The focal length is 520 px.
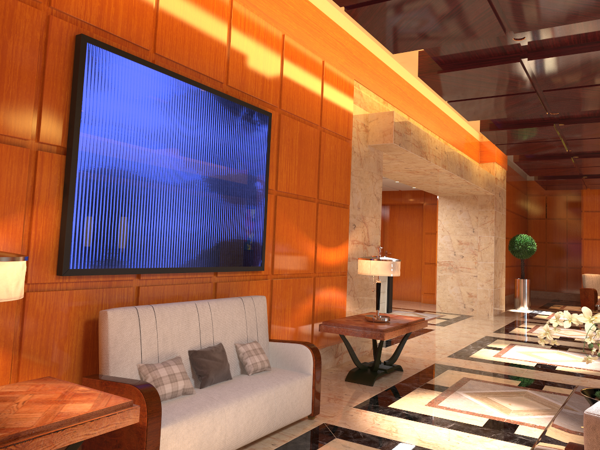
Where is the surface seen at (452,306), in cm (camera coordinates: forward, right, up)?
(1212, 355, -239)

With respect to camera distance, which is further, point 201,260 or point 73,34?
point 201,260

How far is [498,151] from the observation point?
12.1 metres

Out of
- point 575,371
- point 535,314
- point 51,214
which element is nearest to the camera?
point 51,214

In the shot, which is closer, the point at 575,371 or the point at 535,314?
the point at 575,371

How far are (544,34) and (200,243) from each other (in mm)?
3579

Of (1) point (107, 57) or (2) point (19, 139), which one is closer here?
(2) point (19, 139)

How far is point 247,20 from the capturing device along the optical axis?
4601 mm

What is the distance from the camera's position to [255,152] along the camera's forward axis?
4606mm

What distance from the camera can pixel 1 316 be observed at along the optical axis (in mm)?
2768

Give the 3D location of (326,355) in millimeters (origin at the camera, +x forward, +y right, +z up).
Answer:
(5859, 294, -1705)

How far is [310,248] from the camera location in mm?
5491

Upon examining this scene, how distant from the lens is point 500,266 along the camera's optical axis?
486 inches

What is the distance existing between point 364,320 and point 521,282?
9332 mm

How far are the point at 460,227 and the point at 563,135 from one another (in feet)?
14.0

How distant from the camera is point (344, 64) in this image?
6262mm

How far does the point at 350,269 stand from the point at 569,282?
13.5 metres

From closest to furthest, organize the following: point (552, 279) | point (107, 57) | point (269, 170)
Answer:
point (107, 57)
point (269, 170)
point (552, 279)

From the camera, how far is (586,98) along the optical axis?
20.5 feet

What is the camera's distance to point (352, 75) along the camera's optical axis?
253 inches

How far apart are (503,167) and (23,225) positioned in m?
11.7

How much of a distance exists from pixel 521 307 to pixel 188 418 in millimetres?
12227

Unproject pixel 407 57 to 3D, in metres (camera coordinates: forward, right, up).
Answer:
(7.57, 1.57, 2.14)
